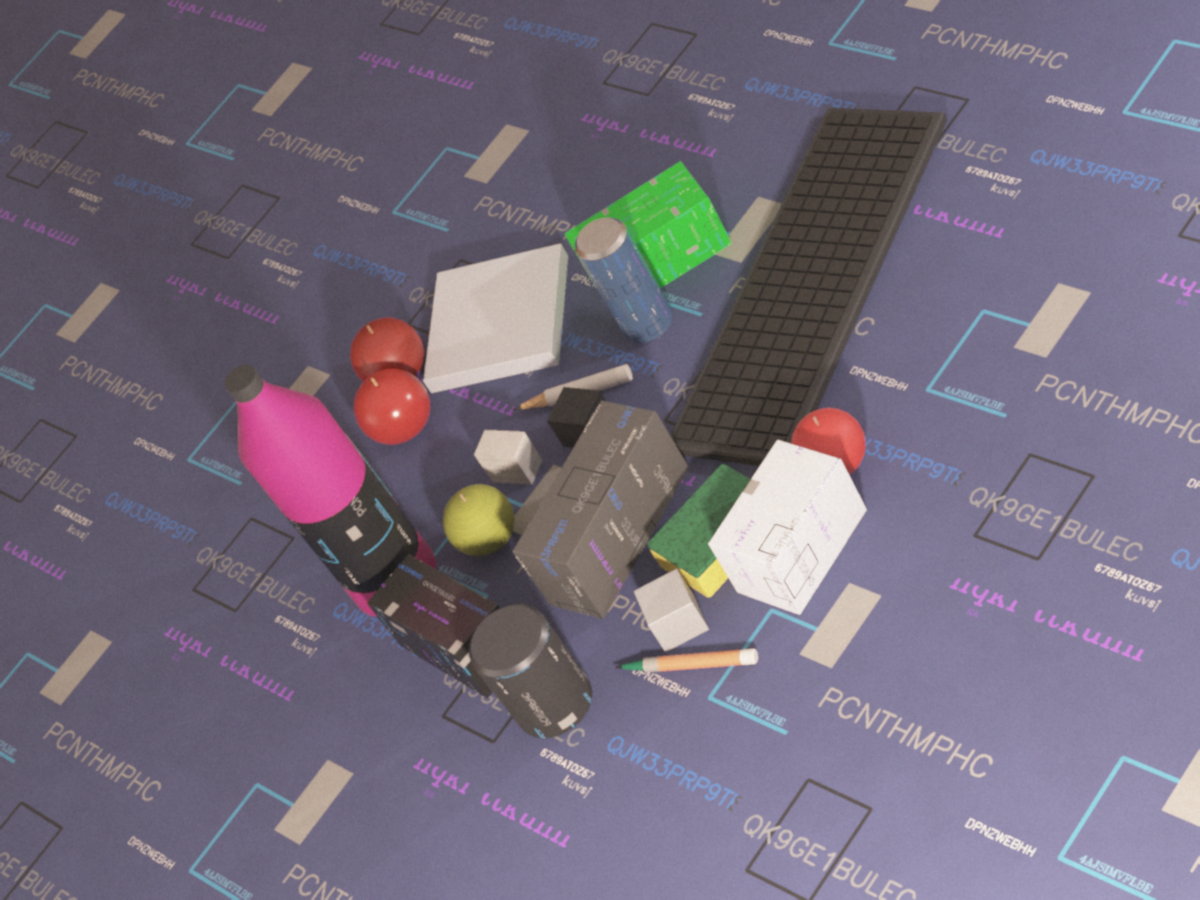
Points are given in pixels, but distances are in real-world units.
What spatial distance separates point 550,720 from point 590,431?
0.906 ft

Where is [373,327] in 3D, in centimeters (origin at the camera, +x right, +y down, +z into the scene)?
(-22.8, -12.3, 249.6)

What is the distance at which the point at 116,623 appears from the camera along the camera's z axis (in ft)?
8.128

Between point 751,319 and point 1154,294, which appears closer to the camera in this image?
point 1154,294

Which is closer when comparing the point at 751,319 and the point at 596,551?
the point at 596,551

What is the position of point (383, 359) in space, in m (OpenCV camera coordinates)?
(-0.216, -0.090, 2.479)

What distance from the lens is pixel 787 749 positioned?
2080 millimetres

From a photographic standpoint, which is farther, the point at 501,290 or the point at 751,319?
the point at 501,290

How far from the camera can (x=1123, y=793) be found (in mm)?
1936

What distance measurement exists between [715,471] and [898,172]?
0.387 metres

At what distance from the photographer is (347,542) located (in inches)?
88.88

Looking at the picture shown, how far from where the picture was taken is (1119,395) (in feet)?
7.131

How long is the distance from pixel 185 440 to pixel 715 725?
76.0cm

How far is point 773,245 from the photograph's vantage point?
7.954 feet

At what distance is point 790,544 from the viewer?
6.955 ft

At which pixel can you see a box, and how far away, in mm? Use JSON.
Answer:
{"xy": [497, 318], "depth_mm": 2505}

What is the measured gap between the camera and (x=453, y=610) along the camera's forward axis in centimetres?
221.6

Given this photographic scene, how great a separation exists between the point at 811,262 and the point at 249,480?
0.615m
